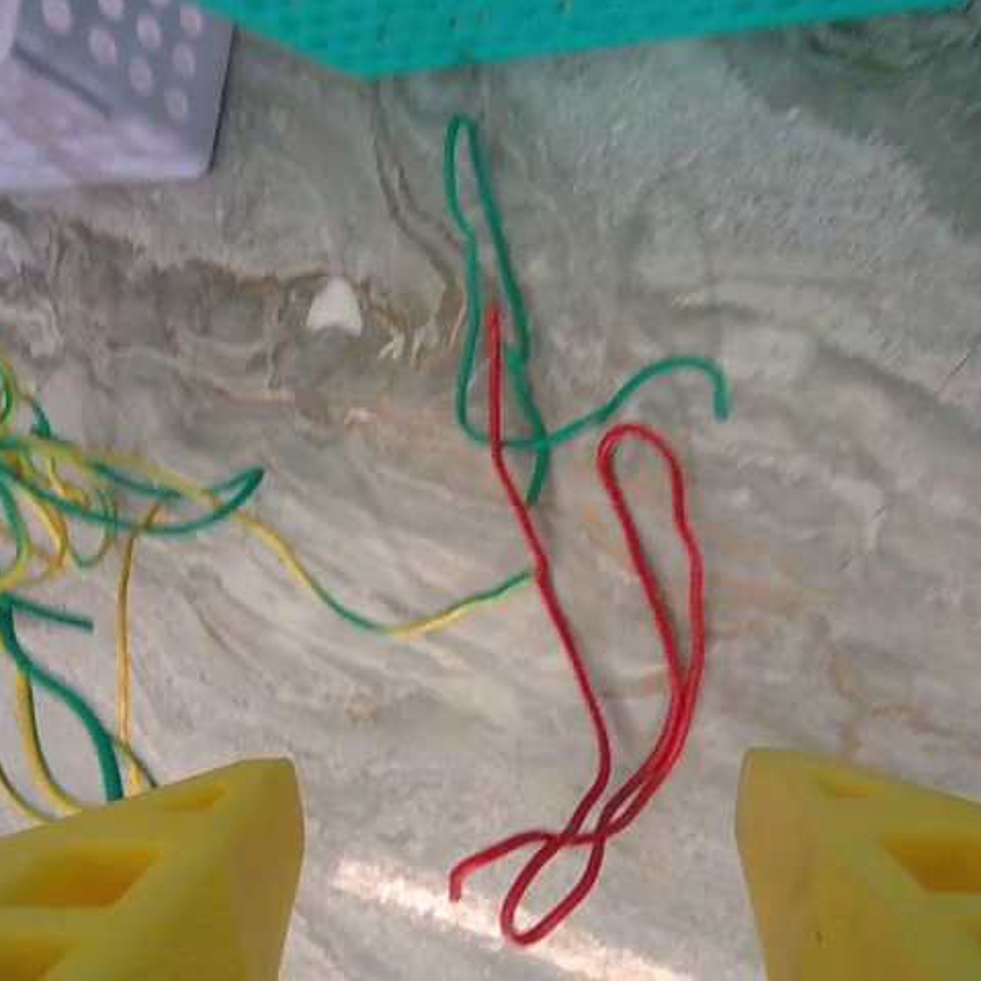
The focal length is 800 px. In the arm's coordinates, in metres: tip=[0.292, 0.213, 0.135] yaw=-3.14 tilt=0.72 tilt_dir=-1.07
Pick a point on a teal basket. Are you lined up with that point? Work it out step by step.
Teal basket: pixel (365, 37)
Going straight down, the gripper lands at: (699, 706)
Gap right in the image ≈ -0.074 m
Gap up in the image ≈ 0.182 m
Image right, in the arm's axes = (cos(yaw), sin(yaw)) = (cos(-3.14), sin(-3.14)) = (-1.000, -0.002)
Image up, in the arm's axes = (-sin(yaw), cos(yaw)) = (0.002, -1.000)
Move = gap right × image right + gap up × image up = -0.074 × (-1.000, -0.002) + 0.182 × (0.002, -1.000) = (0.074, -0.182) m
New position = tip + move = (0.292, 0.213) + (0.074, -0.182) = (0.366, 0.031) m
Length of the move = √(0.074² + (-0.182)²) = 0.196 m
Lined up (within 0.02 m)? 0.196 ≥ 0.02, so no
